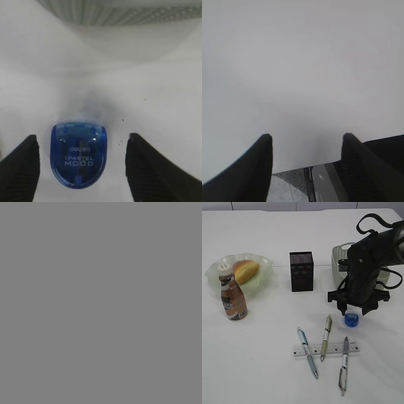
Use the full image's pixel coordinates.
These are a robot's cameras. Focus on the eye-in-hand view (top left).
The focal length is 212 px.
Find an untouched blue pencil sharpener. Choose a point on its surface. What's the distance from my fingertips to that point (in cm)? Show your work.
Where the fingertips would meet: pixel (81, 140), depth ≈ 12.1 cm
Untouched blue pencil sharpener: pixel (78, 155), depth ≈ 13.4 cm
Forward = object depth - fingertip depth = 13.4 - 12.1 = 1.3 cm
Right of the fingertips ≈ -0.2 cm
Down from the fingertips ≈ 1.2 cm
Straight-line distance = √(forward² + right² + down²) = √(1.3² + (-0.2)² + 1.2²) = 1.8 cm
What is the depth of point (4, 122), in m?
0.149
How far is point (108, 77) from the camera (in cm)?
15.1
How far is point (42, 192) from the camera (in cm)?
15.3
